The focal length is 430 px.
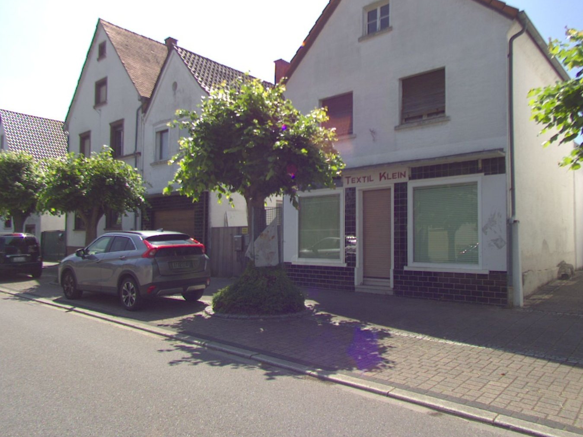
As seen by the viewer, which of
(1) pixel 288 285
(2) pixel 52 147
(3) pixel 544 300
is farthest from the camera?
(2) pixel 52 147

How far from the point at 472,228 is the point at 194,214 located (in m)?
10.2

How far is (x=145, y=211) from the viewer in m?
15.1

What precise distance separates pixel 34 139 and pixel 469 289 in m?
33.0

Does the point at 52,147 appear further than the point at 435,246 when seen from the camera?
Yes

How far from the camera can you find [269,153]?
7.55m

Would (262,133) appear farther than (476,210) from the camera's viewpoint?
No

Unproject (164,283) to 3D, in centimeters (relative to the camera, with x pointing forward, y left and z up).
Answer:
(882, 260, -130)

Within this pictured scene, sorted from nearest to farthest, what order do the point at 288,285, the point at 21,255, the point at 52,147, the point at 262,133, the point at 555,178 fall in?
the point at 262,133 < the point at 288,285 < the point at 555,178 < the point at 21,255 < the point at 52,147

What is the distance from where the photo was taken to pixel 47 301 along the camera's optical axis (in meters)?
10.4

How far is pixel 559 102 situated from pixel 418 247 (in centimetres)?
510

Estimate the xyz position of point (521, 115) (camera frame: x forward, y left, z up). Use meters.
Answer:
(9.66, -5.18, 2.25)

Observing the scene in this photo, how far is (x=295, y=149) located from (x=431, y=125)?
4.29 meters

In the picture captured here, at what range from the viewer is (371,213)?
445 inches

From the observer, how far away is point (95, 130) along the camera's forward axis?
21902 millimetres

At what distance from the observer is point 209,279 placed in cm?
979

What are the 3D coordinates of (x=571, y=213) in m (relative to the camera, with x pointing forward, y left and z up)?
(13.91, -9.13, 0.17)

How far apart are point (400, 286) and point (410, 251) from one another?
0.86 m

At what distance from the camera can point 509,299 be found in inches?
345

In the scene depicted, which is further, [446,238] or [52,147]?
[52,147]

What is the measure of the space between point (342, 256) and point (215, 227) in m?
6.01

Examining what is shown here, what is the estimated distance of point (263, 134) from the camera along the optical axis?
343 inches

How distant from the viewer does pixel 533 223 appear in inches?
400
